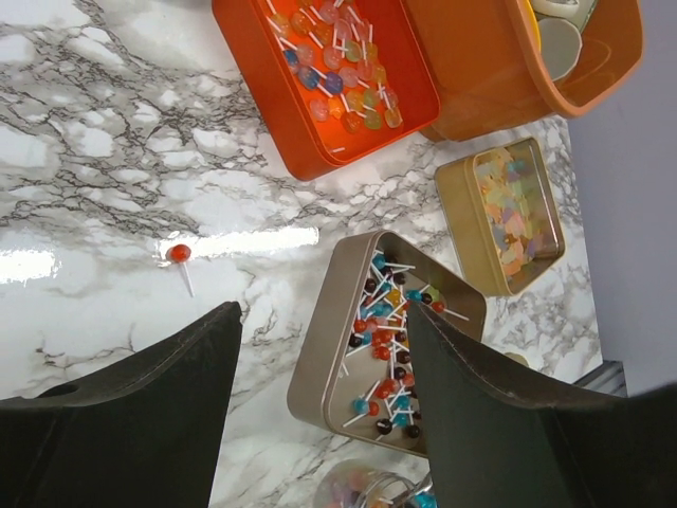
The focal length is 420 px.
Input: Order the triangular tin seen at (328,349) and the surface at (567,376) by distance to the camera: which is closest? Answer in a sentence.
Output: The triangular tin seen at (328,349) is nearer the lens.
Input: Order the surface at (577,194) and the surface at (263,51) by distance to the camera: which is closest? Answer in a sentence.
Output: The surface at (263,51) is nearer the lens.
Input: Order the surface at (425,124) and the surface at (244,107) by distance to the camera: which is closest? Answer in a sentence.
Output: The surface at (244,107) is nearer the lens.
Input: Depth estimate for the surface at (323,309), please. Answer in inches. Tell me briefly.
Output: Approximately 15.1 in.
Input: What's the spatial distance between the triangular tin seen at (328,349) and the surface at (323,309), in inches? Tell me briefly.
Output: Around 1.8 in.
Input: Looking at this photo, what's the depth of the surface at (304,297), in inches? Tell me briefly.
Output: Looks like 15.3 in.
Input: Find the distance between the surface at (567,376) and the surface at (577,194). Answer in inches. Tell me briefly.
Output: About 13.5 in, straight-line.
